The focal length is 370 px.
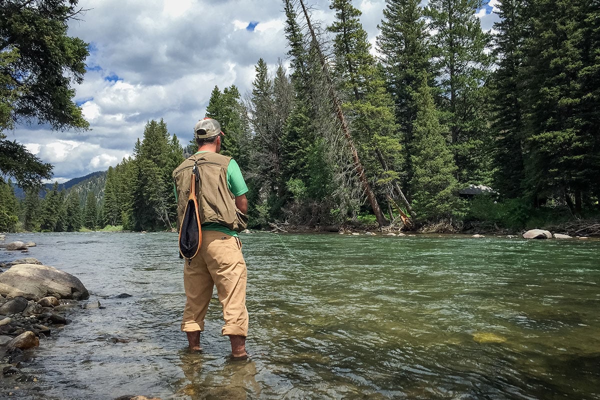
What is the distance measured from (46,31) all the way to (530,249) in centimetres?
1885

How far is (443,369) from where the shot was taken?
3.15 meters

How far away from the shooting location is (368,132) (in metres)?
28.3

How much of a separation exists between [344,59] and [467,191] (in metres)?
15.0

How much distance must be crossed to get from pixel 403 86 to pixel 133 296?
34.6 m

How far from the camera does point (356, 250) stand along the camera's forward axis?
14.0 metres

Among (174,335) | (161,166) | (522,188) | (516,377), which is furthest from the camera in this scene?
(161,166)

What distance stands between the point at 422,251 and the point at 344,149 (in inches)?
620

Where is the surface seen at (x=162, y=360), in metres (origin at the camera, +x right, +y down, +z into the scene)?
(-1.29, 1.51, 3.52)

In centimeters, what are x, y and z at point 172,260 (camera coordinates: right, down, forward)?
(-433, 207, 1273)

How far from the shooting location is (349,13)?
28547mm

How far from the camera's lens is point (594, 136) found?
20.1 m

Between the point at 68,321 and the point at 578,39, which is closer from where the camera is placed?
the point at 68,321

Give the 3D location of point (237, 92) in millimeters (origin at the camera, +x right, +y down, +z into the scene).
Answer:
(-10779, -18571, 64750)

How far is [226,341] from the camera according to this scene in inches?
163

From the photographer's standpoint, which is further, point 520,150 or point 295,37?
point 295,37

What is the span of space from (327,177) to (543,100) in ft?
55.8

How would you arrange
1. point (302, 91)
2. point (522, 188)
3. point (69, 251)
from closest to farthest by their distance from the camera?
point (69, 251), point (522, 188), point (302, 91)

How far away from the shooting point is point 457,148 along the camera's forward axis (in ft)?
107

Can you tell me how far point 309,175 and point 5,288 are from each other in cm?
3061

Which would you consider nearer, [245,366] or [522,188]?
[245,366]

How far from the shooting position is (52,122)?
15797 mm

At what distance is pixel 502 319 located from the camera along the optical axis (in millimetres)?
4602
